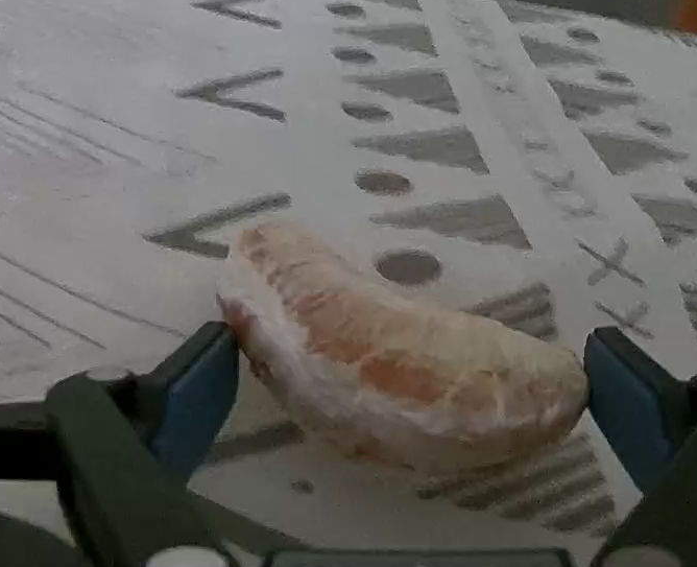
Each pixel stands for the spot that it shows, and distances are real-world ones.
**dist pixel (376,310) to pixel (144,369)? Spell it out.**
three inches

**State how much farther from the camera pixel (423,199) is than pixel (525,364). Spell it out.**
four inches

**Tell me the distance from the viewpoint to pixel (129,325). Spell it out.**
seven inches

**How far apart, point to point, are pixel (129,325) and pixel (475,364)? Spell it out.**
four inches

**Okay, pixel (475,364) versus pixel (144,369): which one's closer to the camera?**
pixel (475,364)

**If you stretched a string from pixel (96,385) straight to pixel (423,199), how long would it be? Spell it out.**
six inches

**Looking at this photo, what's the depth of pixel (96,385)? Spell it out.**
four inches

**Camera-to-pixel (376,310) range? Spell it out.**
six inches

